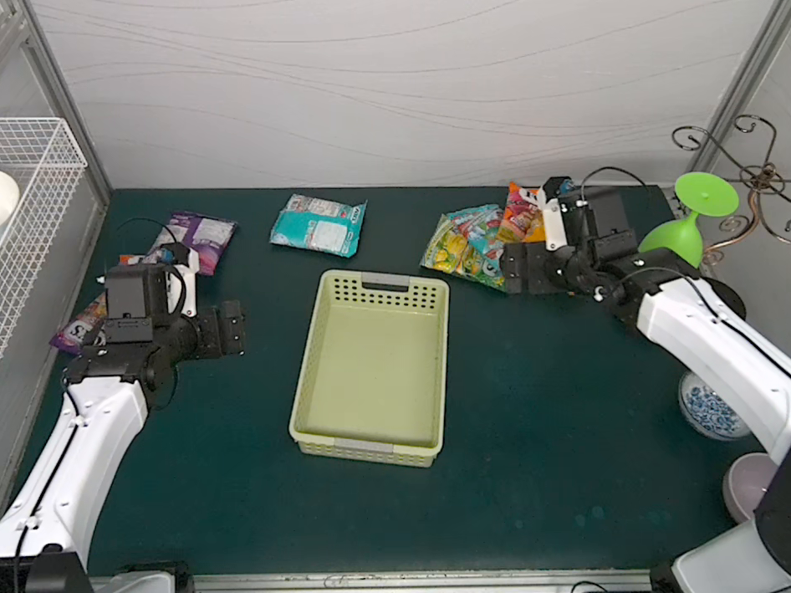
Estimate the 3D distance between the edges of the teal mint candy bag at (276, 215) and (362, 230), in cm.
17.2
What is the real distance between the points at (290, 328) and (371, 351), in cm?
16.5
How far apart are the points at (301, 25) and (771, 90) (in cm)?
80.2
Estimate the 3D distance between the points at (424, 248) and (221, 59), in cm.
49.2
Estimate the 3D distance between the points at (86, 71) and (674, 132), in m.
0.95
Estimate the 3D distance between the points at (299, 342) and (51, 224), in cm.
37.4
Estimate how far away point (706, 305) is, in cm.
56.3
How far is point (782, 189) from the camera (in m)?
0.81
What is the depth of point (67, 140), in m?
0.79
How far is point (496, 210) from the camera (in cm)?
119.0
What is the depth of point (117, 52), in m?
1.02
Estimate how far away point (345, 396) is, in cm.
95.2
